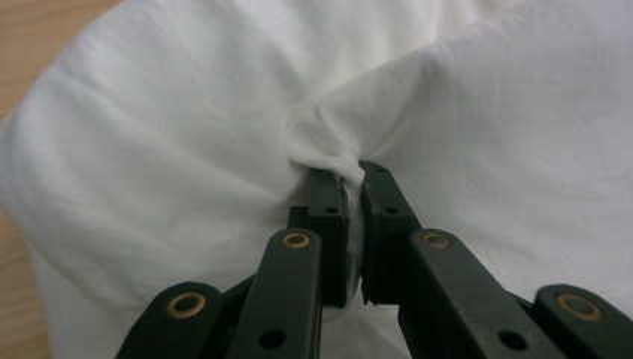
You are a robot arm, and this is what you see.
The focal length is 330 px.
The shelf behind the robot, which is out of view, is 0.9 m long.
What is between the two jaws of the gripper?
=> A pinched fold of white fabric is between the gripper's jaws.
how far away is the spot at pixel x=73, y=211 from the spot at pixel x=305, y=165
Give it in m. A rough figure will do. Reply in plain English.
=> Taking depth into account, the spot at pixel x=305, y=165 and the spot at pixel x=73, y=211 are 0.07 m apart.
Judging from the image, how far is the spot at pixel x=208, y=169 from the cloth @ x=329, y=141? Give it in m. A rough figure will do. Reply in plain English.
=> The vector from the spot at pixel x=208, y=169 to the cloth @ x=329, y=141 has a length of 0.04 m.
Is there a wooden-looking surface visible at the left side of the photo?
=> Yes, there is.
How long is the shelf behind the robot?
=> 0.9 m
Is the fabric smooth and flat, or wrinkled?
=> It is wrinkled.
